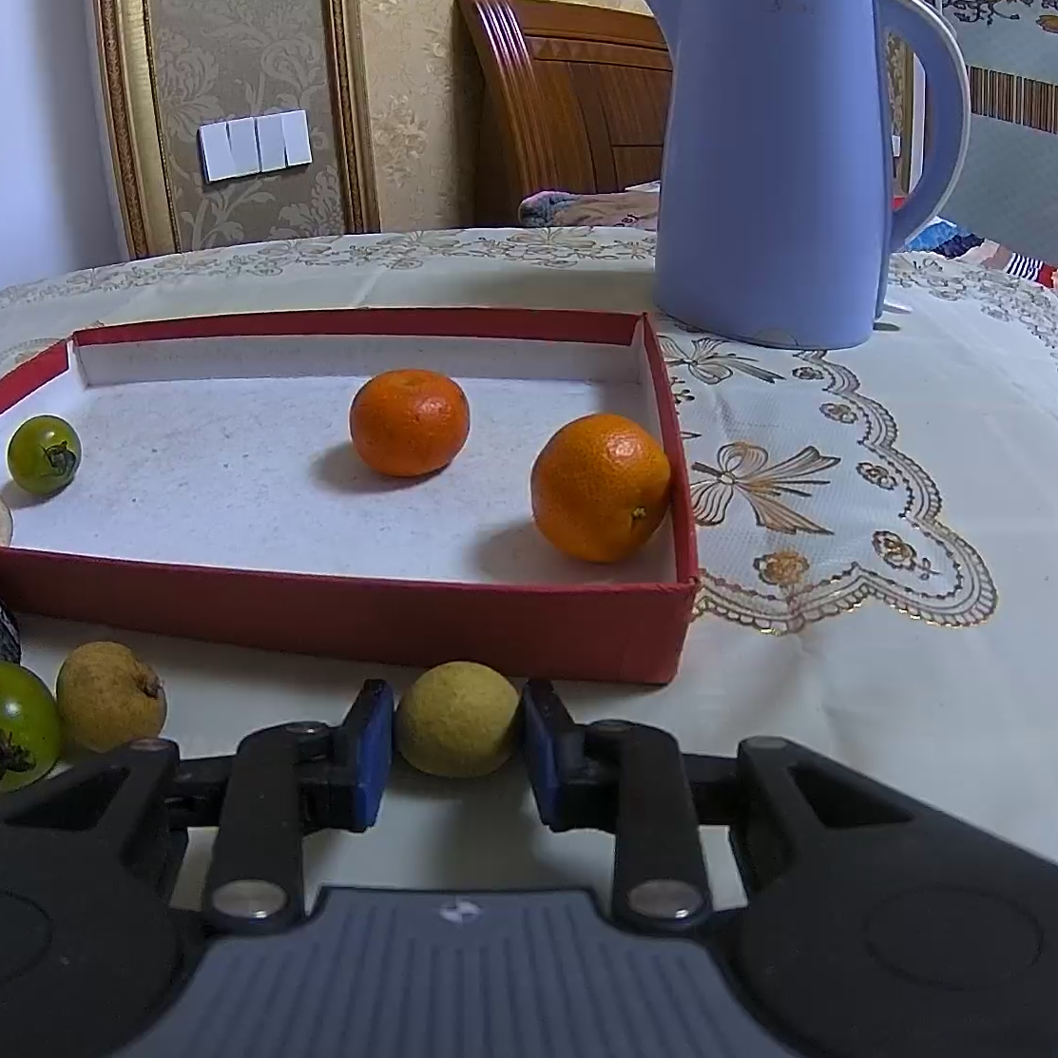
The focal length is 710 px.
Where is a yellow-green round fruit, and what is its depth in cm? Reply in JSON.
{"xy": [453, 729], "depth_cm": 13.4}
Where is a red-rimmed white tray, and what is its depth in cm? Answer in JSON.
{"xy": [221, 510], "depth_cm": 25.4}
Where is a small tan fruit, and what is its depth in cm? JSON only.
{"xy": [109, 695], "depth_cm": 15.5}
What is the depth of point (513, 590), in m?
0.159
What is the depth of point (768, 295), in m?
0.360
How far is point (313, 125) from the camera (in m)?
0.971
